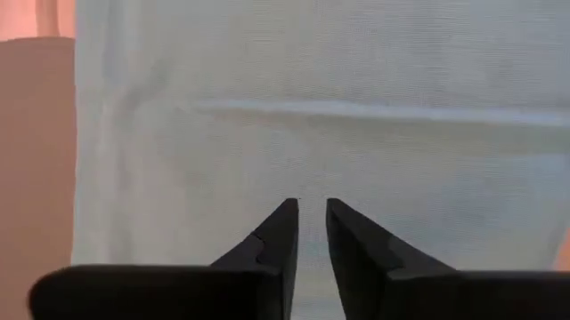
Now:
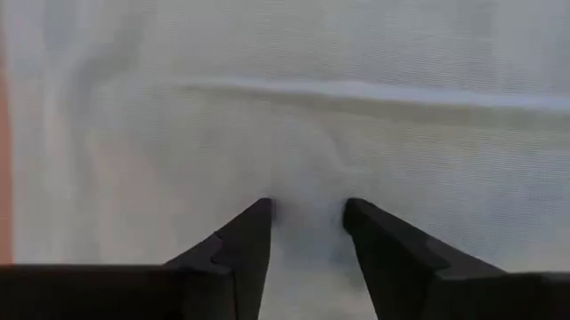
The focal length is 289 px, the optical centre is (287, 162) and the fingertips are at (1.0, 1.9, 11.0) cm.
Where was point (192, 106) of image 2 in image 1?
[211, 124]
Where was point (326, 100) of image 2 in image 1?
[312, 118]
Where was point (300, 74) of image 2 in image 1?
[292, 97]
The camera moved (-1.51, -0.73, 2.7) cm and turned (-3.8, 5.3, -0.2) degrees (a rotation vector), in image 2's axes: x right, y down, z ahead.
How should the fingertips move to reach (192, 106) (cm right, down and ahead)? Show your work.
In image 1: (211, 124)
Lens distortion: small, but the parallax is too slight for a reliable depth
Estimated depth: about 11.0 cm
Right of the camera = (x - centre x) * depth / focal length = (192 - 287) * 11.0 / 289 = -3.6 cm
Down from the camera = (y - centre y) * depth / focal length = (106 - 162) * 11.0 / 289 = -2.1 cm
From the fingertips = (right, down, depth) - fingertips = (-3.6, -2.1, 11.0) - (1.0, 1.9, 11.0) = (-4.6, -4.0, 0.0) cm
Is that point where the fingertips would close? no
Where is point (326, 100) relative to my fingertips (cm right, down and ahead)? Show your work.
In image 1: (312, 118)
Lens distortion: small
With the camera's turn undone = (312, 118) rotated by (3.8, -5.3, 0.2) degrees = (286, 98)
Shift in x = 286 - 326 = -40 px
Pixels from centre = 286 - 287 = -1 px
Depth = (focal length * move right - pixels from centre * move ahead) / shift = (289 * (-1.51) - (-1) * 2.7) / (-40) = (-436.39 - (-2.7)) / (-40) = -433.69 / (-40) = 10.8 cm
Right of the camera = (x - centre x) * depth / focal length = (326 - 287) * 10.8 / 289 = 1.5 cm
Down from the camera = (y - centre y) * depth / focal length = (100 - 162) * 10.8 / 289 = -2.3 cm
From the fingertips = (right, down, depth) - fingertips = (1.5, -2.3, 10.8) - (1.0, 1.9, 11.0) = (0.5, -4.2, -0.2) cm
Is that point where the fingertips would close? no
